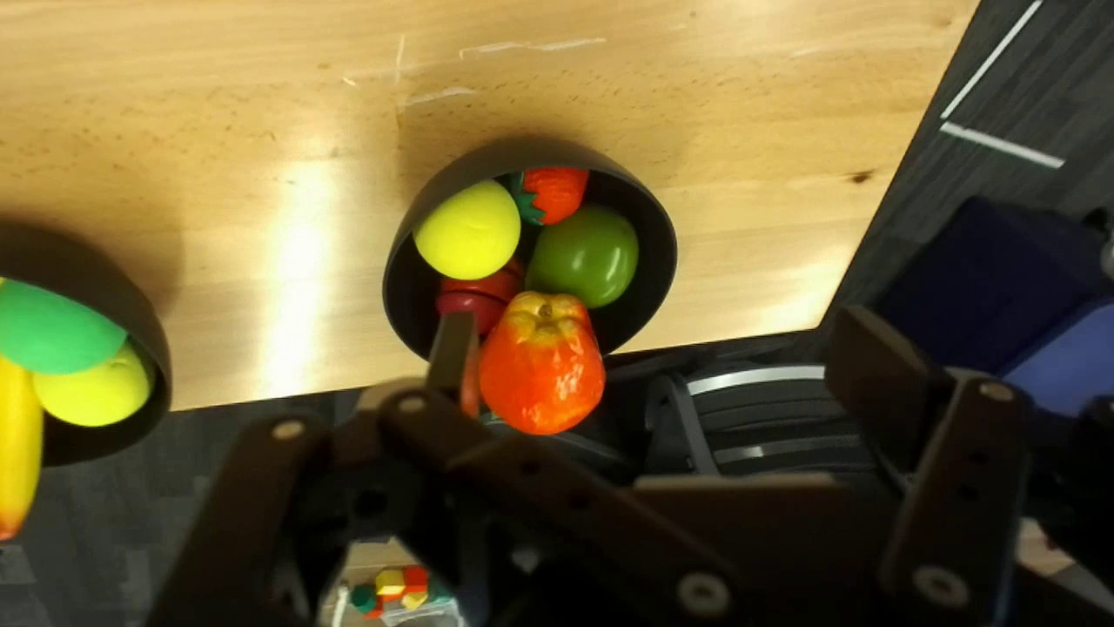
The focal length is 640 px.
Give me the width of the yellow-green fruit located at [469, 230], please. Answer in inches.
About 2.3 inches.

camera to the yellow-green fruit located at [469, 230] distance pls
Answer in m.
The yellow-green fruit located at [469, 230] sits about 0.340 metres away.

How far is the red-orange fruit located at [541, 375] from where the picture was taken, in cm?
Roughly 35.1 centimetres from the viewpoint.

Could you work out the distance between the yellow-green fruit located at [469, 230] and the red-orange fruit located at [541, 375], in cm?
Best guess: 8.8 centimetres.

